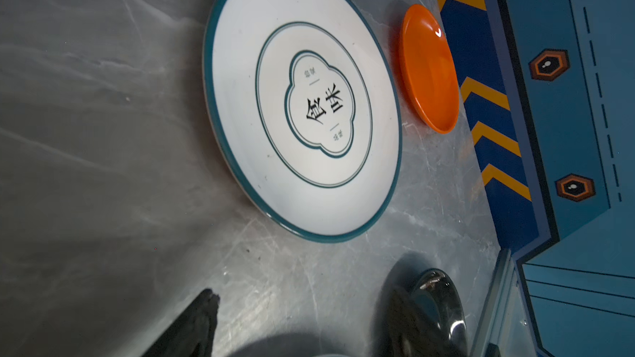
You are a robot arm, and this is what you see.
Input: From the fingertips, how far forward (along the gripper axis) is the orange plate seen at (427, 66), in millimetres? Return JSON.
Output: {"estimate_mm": 275}
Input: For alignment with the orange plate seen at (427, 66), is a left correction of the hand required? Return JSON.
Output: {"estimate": false}
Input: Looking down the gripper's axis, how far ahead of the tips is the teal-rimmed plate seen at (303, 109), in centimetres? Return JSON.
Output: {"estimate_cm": 11.1}
